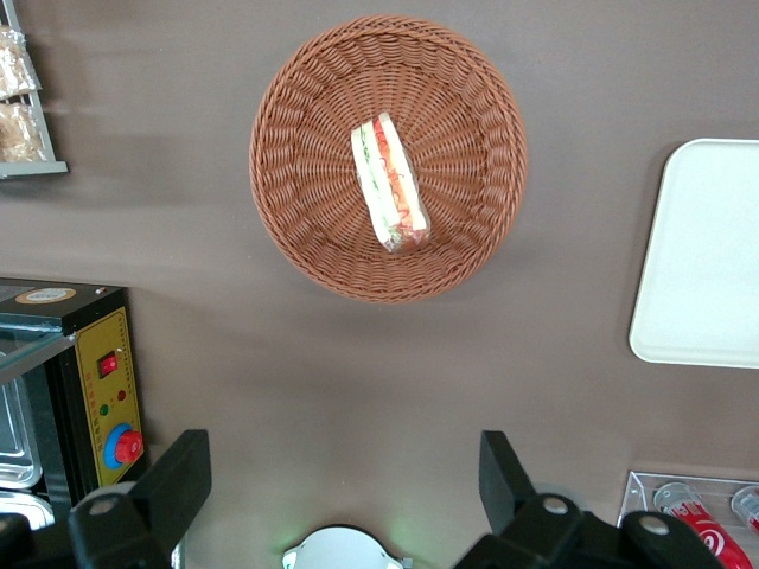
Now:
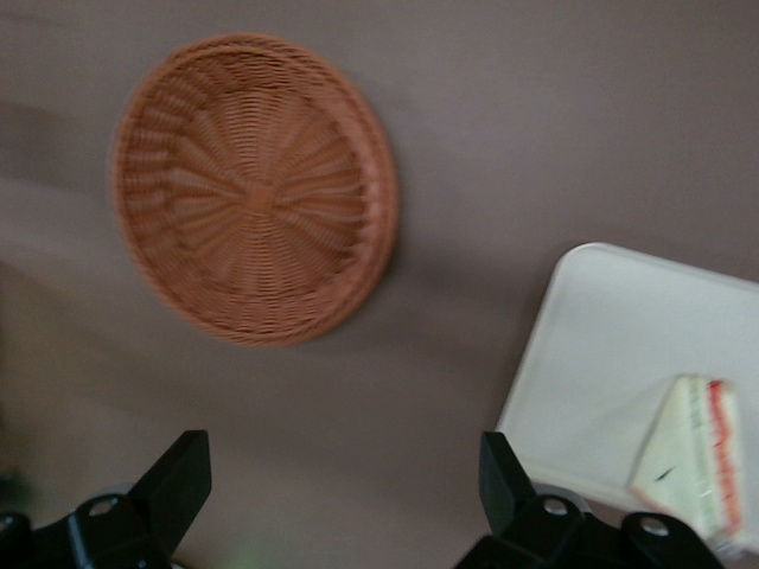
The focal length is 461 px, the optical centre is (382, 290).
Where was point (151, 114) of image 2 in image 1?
[277, 111]
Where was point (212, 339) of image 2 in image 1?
[353, 311]
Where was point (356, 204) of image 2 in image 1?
[478, 153]
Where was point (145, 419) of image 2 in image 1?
[297, 401]
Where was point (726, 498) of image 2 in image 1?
out of view
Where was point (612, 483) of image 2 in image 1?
[739, 350]
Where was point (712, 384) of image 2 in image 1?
out of view
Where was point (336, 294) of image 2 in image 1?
[476, 237]
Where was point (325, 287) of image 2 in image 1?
[460, 235]
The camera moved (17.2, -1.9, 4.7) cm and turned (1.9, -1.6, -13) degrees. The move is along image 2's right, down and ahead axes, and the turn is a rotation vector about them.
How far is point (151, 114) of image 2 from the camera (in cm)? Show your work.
Match in image 1: (277, 111)
Lens distortion: small
With the camera's turn undone = (277, 111) rotated by (-1.9, 1.6, 13) degrees = (332, 112)
Shift in x = 332 − 151 = 181 px
Pixels from centre = 332 − 382 = -50 px
Depth = (focal length × move right − pixels from centre × move ahead) / shift = (461 × 17.2 − (-50) × 4.7) / 181 = (7929.2 − (-235)) / 181 = 8164.2 / 181 = 45.1 cm
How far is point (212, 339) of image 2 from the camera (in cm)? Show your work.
Match in image 1: (353, 311)
Lens distortion: small
With the camera's turn undone = (353, 311) rotated by (-1.9, 1.6, 13) degrees = (360, 321)
Shift in x = 360 − 212 = 148 px
Pixels from centre = 360 − 382 = -22 px
Depth = (focal length × move right − pixels from centre × move ahead) / shift = (461 × 17.2 − (-22) × 4.7) / 148 = (7929.2 − (-103.4)) / 148 = 8032.6 / 148 = 54.3 cm
